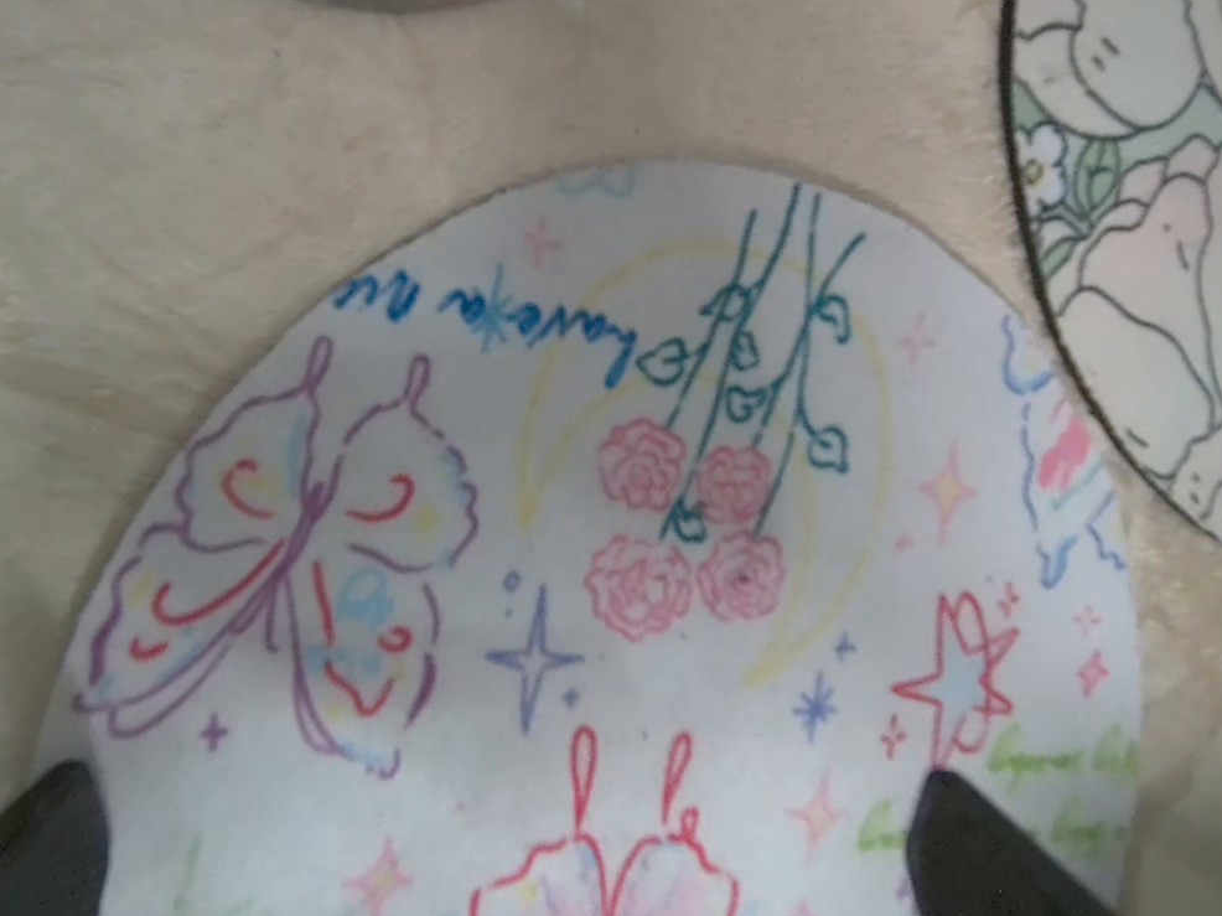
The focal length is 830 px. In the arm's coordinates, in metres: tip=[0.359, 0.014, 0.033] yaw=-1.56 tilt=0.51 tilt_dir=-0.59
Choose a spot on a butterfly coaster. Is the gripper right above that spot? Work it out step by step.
Butterfly coaster: pixel (600, 626)
Going straight down, the gripper lands at: (498, 753)
Gap right in the picture ~ 0.014 m
Gap up in the picture ~ 0.014 m
Picture right, in the arm's axes = (cos(yaw), sin(yaw)) = (cos(-1.56), sin(-1.56)) = (0.011, -1.000)
Picture up, in the arm's axes = (-sin(yaw), cos(yaw)) = (1.000, 0.011)
Move = gap right * picture right + gap up * picture up = 0.014 * (0.011, -1.000) + 0.014 * (1.000, 0.011) = (0.014, -0.014) m
New position = tip + move = (0.359, 0.014) + (0.014, -0.014) = (0.373, 0.000) m
Length of the move = sqrt(0.014**2 + (-0.014)**2) = 0.01980 m
Lined up (within 0.02 m)? 0.01980 < 0.02, so yes
